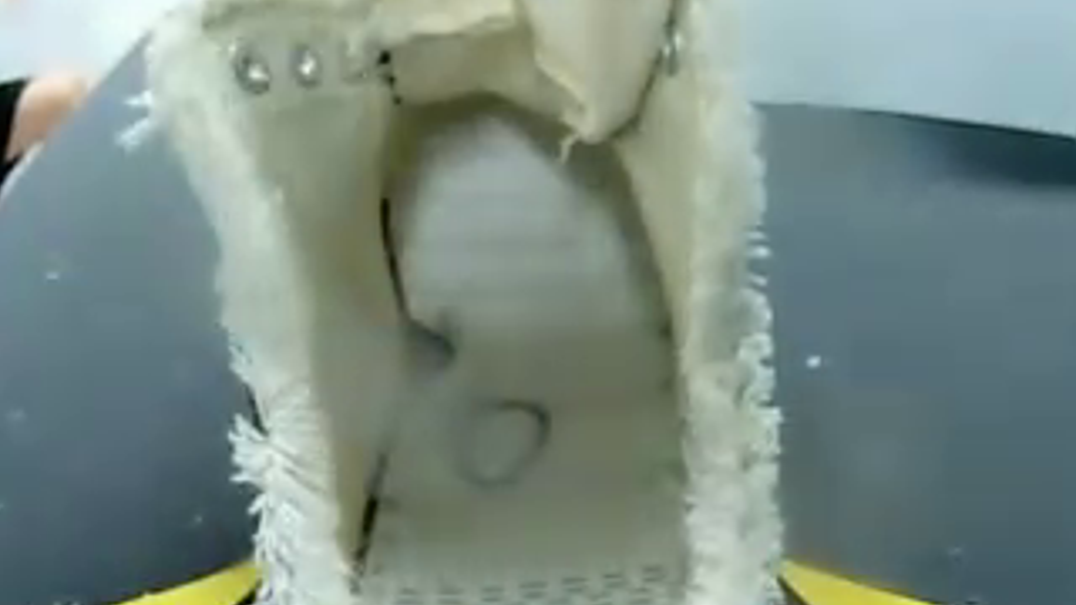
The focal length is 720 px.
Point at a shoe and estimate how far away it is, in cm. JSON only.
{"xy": [495, 502], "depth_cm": 13.4}
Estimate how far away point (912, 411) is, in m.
0.172
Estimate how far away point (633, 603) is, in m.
0.116
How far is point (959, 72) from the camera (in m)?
0.340
